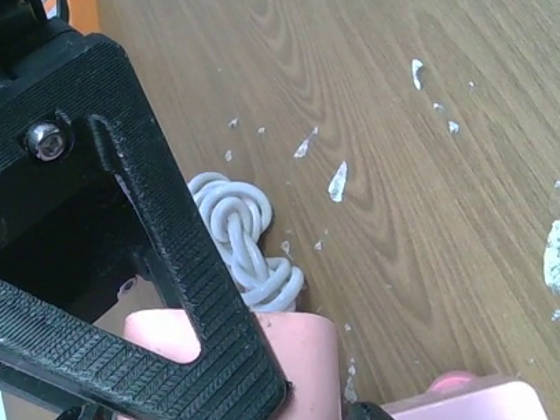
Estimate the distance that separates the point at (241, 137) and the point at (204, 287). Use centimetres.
Around 27.9 centimetres, point to point.
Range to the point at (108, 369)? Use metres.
Roughly 0.082 metres.
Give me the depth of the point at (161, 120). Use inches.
Looks like 16.5 inches.
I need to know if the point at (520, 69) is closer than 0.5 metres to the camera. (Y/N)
Y
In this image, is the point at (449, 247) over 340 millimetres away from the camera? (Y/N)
N
